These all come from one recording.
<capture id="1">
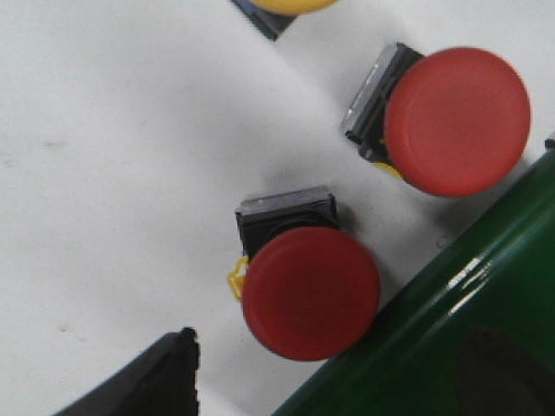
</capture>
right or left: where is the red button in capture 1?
Right
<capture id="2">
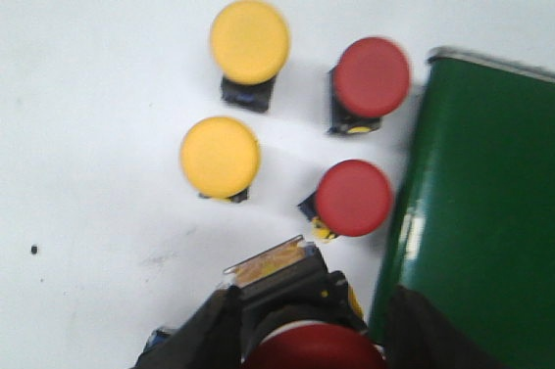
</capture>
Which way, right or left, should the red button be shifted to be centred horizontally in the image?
Left
